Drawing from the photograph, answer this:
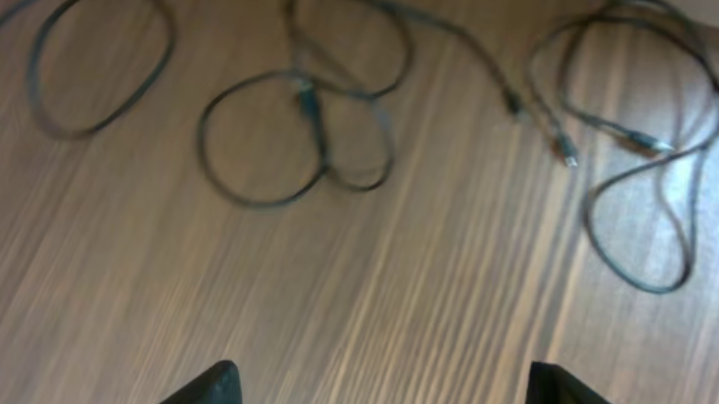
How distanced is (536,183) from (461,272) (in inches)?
3.54

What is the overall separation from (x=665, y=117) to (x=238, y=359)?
0.378 meters

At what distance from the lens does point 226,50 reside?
0.415 meters

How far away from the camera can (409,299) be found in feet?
1.190

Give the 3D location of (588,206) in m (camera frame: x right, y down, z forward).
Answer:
(0.175, 0.004, 0.360)

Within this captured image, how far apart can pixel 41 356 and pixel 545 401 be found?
0.415 metres

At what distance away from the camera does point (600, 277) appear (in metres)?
0.351

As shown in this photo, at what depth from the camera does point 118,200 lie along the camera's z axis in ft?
1.317

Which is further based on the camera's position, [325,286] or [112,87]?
[112,87]

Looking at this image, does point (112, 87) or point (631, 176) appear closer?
point (631, 176)

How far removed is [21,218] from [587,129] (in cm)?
45.6

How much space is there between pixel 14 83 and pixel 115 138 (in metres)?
0.107

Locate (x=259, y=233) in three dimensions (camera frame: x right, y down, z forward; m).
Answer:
(-0.077, 0.025, 0.384)

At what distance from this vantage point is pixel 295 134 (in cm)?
39.6

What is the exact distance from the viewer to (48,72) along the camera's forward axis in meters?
0.429

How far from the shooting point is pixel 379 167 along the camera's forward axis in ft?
1.258

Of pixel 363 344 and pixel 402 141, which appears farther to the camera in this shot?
pixel 402 141

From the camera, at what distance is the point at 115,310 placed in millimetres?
385

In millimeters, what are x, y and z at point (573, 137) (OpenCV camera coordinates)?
(168, -51, 371)

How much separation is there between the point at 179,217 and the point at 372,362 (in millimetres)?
188

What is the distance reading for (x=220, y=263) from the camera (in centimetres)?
38.3
